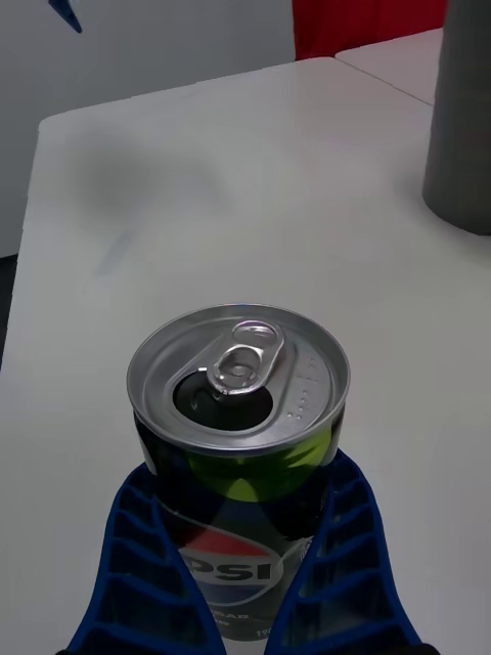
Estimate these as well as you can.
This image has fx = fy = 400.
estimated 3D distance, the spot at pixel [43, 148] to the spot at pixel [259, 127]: 34.0cm.
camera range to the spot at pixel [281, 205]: 44.5cm.
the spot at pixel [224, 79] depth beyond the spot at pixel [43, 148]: 15.2cm.
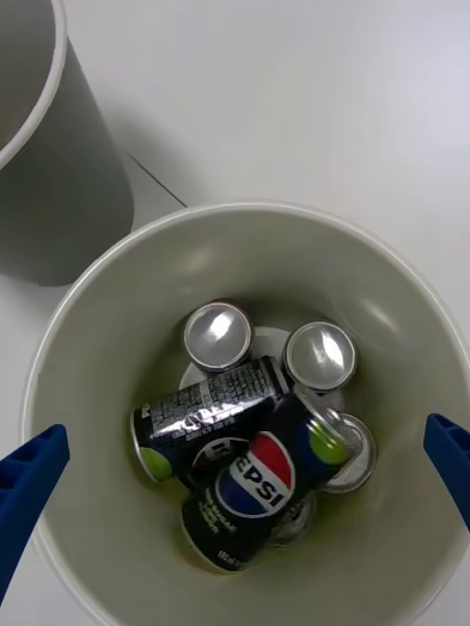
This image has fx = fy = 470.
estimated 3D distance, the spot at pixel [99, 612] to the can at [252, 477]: 9.6cm.
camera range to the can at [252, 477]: 25.8cm.
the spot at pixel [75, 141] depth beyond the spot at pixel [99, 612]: 10.9cm.
